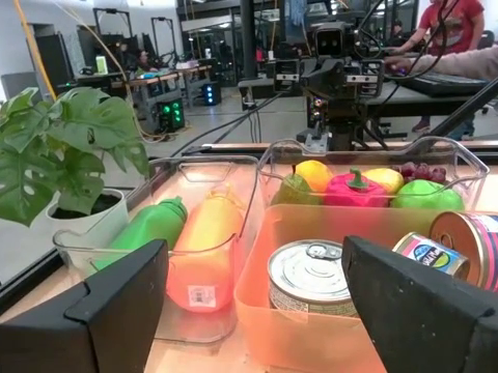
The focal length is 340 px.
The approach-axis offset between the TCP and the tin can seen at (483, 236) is 15.7 cm.
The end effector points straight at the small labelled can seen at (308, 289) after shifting 5.7 cm right and 10.9 cm down.
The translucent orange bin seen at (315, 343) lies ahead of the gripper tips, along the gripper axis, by 10.3 cm.
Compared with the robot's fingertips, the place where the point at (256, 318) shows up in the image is lower.
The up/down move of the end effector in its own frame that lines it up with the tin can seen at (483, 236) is 7.9 cm down.
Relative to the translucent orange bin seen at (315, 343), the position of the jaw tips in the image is higher.
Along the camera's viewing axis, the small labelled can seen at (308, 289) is 26.5 cm out.
